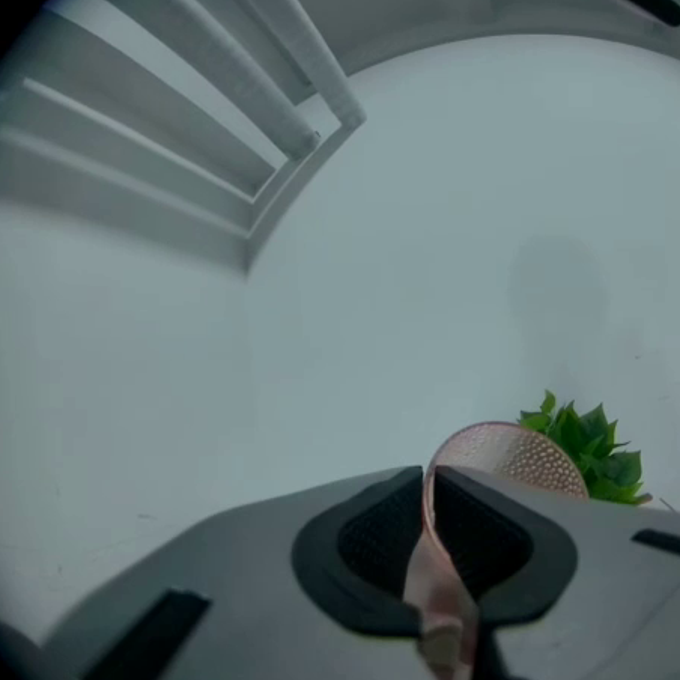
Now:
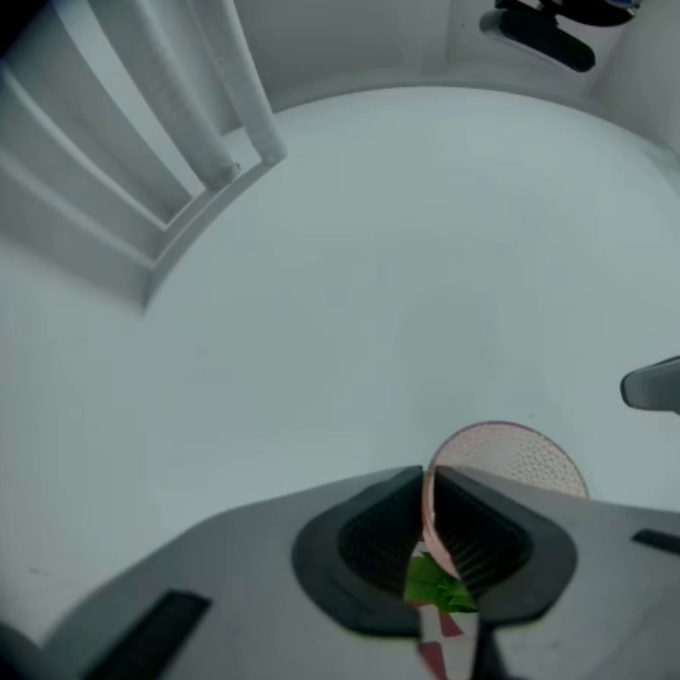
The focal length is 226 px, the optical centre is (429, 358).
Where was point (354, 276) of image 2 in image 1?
[465, 219]
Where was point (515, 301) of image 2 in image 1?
[621, 242]
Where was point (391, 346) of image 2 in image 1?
[510, 283]
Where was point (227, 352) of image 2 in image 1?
[346, 298]
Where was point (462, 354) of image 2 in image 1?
[576, 291]
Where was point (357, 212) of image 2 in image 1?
[456, 161]
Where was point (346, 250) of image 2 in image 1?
[453, 197]
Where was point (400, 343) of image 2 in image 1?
[518, 280]
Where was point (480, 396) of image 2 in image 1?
[594, 331]
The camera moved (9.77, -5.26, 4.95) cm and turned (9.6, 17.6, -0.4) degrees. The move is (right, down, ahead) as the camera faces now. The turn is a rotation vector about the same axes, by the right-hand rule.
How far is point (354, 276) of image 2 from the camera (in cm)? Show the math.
Same point in image 1: (465, 219)
Lens distortion: too large to triangulate
Estimated depth ≈ 47.4 cm
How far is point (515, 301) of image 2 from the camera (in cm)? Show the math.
Same point in image 1: (621, 242)
Lens distortion: too large to triangulate
Estimated depth ≈ 49.1 cm
